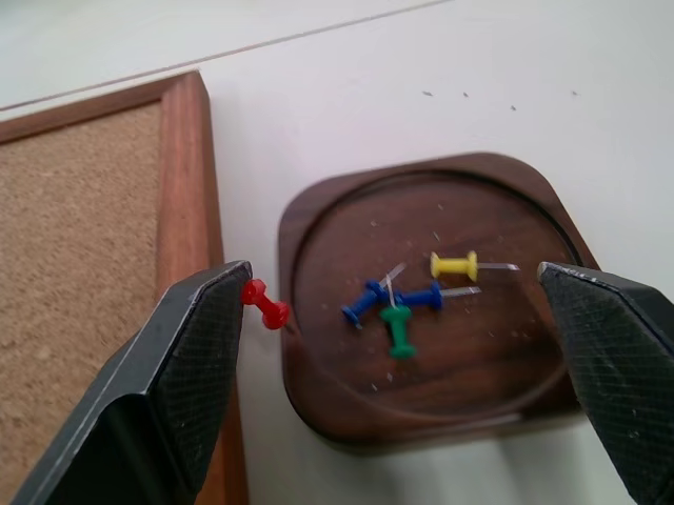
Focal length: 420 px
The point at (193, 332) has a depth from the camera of 0.071 m.
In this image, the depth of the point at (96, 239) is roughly 0.150 m.
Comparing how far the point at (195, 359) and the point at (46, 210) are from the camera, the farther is the point at (46, 210).
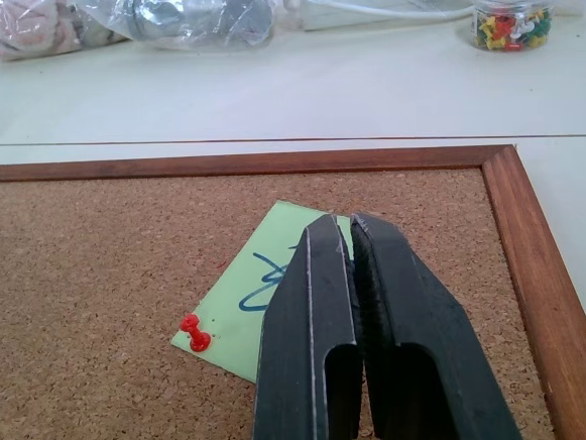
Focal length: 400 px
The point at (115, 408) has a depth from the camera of 0.129 m.
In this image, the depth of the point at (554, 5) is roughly 0.319 m.
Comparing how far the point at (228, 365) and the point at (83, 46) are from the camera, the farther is the point at (83, 46).
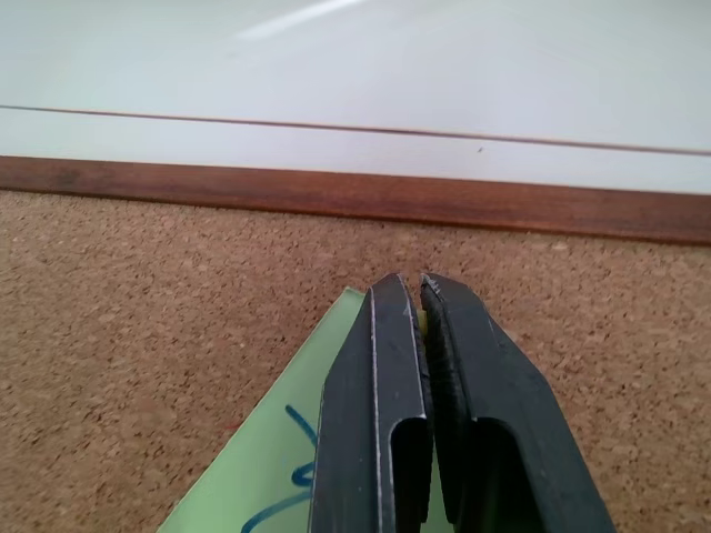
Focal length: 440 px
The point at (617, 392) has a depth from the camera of 0.096 m.
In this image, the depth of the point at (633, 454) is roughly 0.088 m.
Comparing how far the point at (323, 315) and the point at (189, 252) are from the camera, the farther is the point at (189, 252).
